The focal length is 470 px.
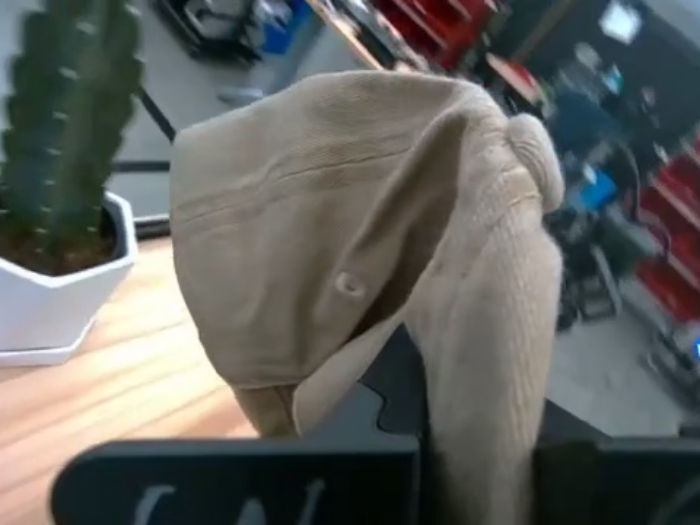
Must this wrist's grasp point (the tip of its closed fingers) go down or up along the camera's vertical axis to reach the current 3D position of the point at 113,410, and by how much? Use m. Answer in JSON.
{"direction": "down", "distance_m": 0.124}

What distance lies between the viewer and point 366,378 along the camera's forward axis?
0.076m

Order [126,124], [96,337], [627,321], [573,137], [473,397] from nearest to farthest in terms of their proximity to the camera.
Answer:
[473,397]
[126,124]
[96,337]
[573,137]
[627,321]

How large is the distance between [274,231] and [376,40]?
7.532ft

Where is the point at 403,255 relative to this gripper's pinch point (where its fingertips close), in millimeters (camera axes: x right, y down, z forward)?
(-4, -22, 11)

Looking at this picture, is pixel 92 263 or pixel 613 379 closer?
pixel 92 263

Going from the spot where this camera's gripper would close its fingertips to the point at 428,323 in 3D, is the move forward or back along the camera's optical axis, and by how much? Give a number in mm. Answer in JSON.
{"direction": "back", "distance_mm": 20}

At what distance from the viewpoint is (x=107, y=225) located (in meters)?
0.448

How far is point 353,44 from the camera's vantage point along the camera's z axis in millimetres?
2185

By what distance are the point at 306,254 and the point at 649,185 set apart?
15.638ft

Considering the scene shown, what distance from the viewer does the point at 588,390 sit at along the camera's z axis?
2925 millimetres

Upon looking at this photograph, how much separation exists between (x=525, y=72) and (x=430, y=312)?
5.107 meters

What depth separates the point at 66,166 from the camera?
0.336 m

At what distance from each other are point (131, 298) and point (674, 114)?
465.5cm

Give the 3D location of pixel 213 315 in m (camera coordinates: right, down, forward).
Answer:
(-0.043, 0.017, 0.152)

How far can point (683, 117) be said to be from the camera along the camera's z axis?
3804mm

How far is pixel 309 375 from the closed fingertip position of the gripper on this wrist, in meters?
0.043

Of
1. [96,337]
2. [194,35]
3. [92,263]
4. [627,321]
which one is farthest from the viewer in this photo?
[627,321]

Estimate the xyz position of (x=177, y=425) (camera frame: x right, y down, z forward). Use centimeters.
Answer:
(-17.6, 16.6, 49.2)

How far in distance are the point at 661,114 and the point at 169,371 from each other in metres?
4.656

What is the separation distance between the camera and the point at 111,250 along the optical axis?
435mm

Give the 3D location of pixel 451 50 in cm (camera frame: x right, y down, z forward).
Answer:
(105.3, -219.5, 482.1)

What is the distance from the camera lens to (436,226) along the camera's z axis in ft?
0.368

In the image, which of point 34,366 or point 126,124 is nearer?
point 126,124

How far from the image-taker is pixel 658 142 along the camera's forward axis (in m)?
3.907

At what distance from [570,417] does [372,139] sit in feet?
0.267
